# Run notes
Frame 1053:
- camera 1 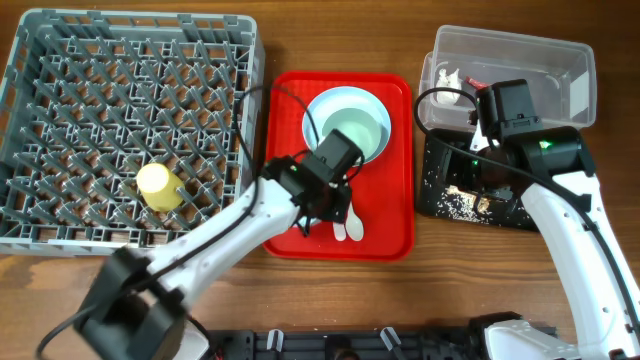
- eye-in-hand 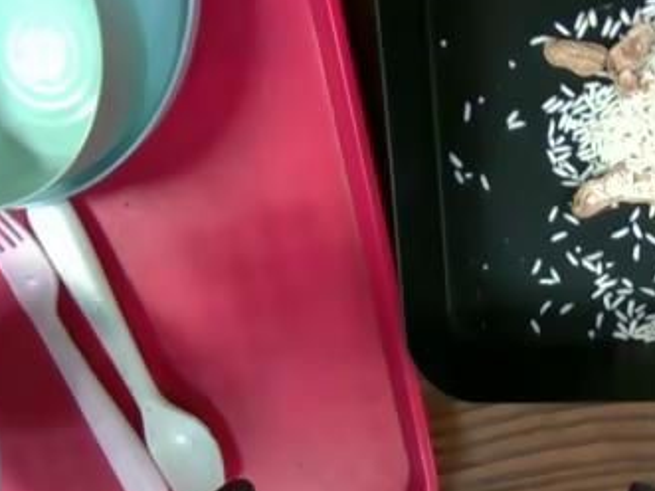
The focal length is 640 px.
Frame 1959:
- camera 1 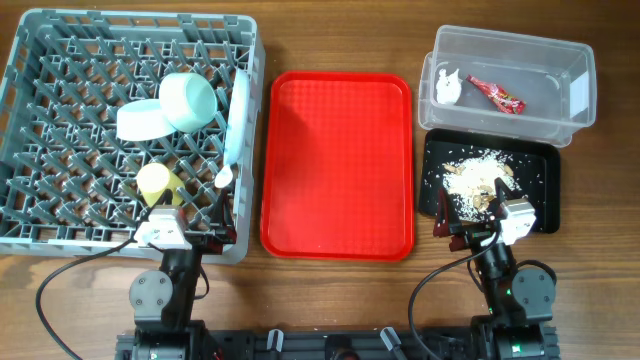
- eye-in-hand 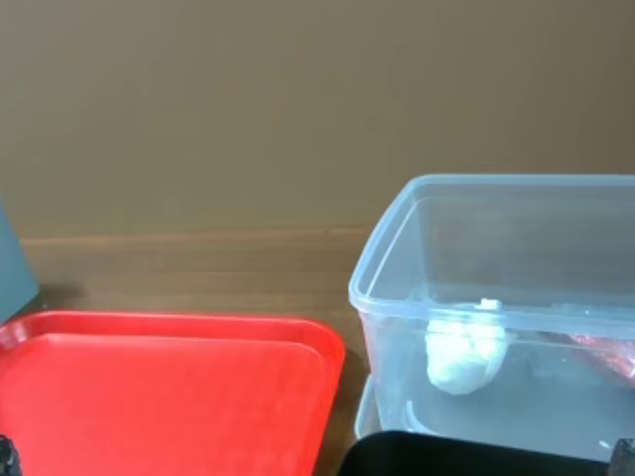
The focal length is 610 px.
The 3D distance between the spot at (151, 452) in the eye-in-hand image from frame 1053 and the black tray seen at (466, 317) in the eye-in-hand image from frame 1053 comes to 15.9 centimetres.
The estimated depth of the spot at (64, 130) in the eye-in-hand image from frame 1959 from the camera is 64.7 centimetres.
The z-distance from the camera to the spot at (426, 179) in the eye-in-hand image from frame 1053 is 24.0 centimetres.
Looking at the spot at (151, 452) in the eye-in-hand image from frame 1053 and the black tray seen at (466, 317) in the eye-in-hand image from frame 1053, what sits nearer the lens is the black tray seen at (466, 317) in the eye-in-hand image from frame 1053.
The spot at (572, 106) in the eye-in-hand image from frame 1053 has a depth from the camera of 22.7 centimetres.
